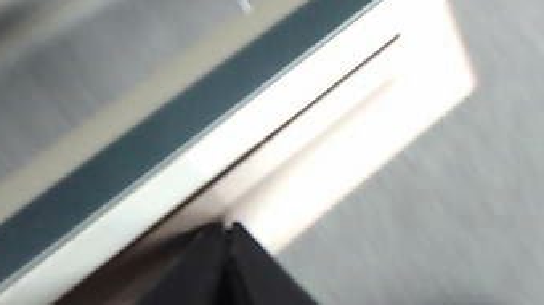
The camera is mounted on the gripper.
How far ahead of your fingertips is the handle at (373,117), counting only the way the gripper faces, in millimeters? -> approx. 42 millimeters
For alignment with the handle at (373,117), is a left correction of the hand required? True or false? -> false
